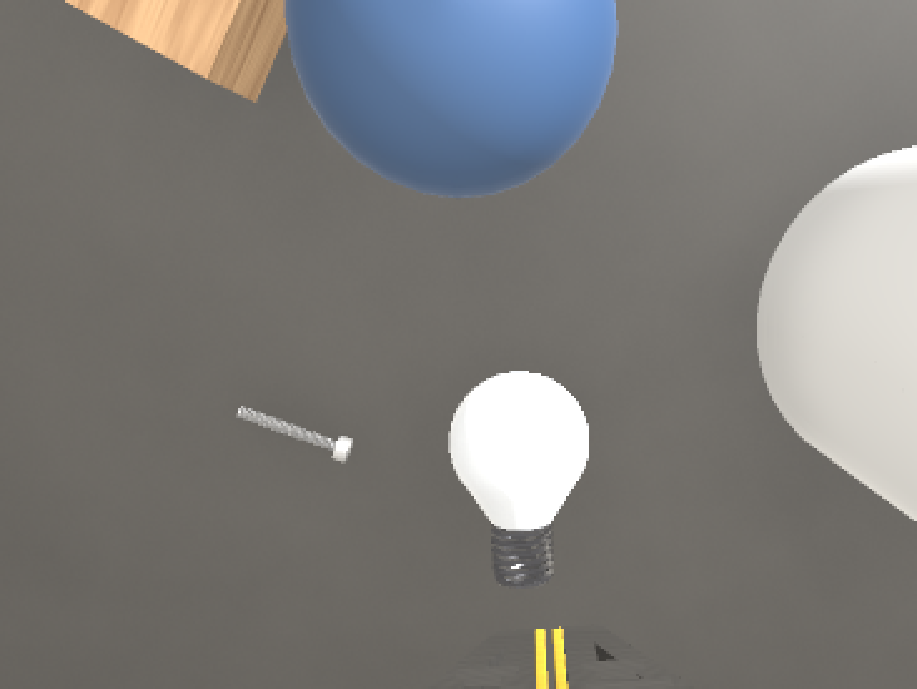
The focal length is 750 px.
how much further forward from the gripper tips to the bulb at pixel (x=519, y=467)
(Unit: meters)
0.062
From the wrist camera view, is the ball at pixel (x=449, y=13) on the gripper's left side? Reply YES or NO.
YES
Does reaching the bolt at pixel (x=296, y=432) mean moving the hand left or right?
left
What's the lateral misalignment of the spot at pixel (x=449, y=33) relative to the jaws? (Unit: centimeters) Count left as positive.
1.3
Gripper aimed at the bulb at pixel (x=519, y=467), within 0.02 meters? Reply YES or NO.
YES
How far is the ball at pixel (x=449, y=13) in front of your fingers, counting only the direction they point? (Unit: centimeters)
3.5
